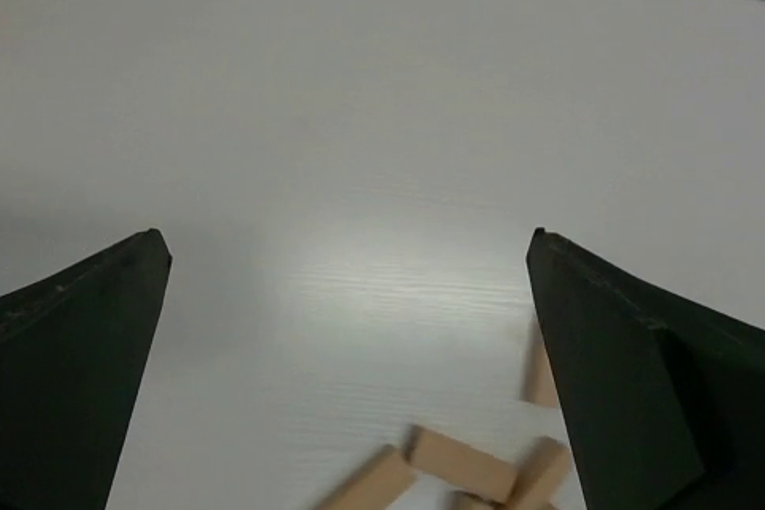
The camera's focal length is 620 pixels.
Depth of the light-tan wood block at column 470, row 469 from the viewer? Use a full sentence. The light-tan wood block at column 470, row 469 is at a depth of 41.3 cm.
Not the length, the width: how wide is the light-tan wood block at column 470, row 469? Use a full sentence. From the image, the width of the light-tan wood block at column 470, row 469 is estimated at 2.6 cm.
